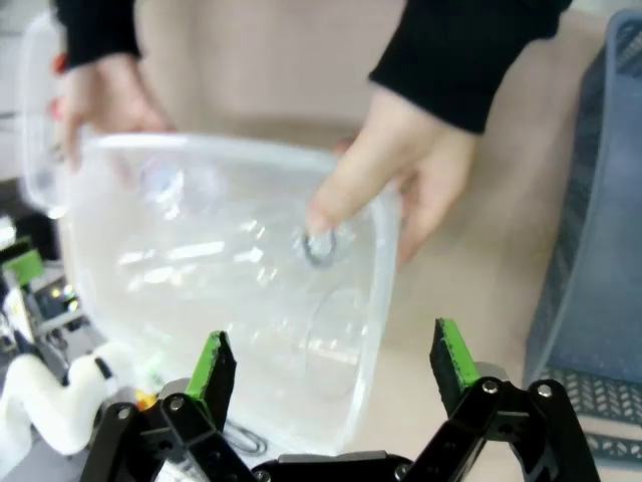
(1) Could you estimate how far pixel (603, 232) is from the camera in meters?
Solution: 0.249 m
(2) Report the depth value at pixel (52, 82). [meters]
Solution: 0.487 m
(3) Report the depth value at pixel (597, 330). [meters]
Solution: 0.269 m
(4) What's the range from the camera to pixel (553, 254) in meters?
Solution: 0.273 m
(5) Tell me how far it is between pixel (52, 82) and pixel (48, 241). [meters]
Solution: 1.281 m
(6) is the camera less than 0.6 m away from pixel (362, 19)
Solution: Yes
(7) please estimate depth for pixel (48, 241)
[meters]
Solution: 1.423 m
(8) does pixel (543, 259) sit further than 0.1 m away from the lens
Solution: Yes
